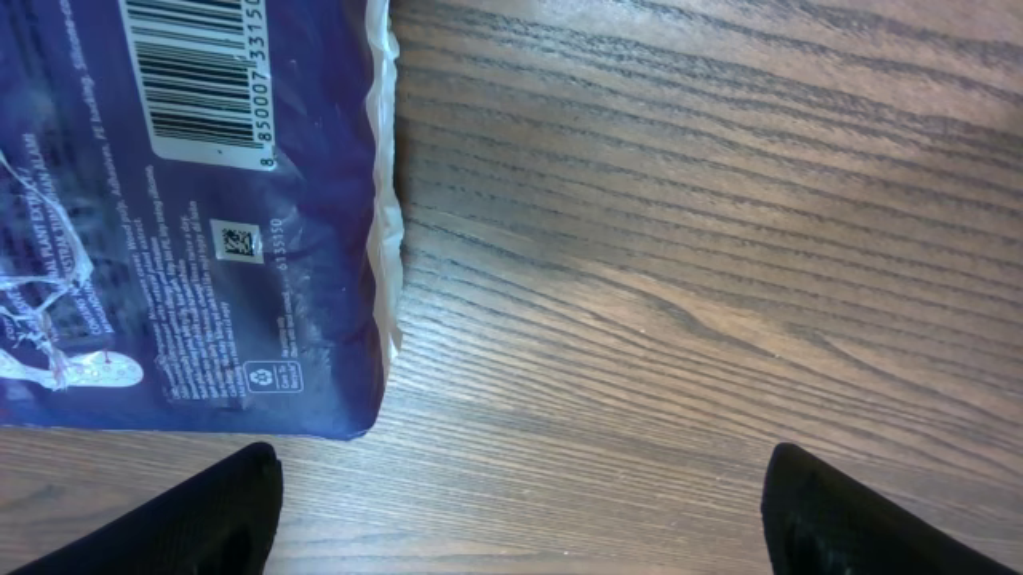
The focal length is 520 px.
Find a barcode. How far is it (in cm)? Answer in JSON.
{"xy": [197, 39], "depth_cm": 7.3}
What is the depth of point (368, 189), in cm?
10.3
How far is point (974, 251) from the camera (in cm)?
18.0
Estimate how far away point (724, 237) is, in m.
0.17
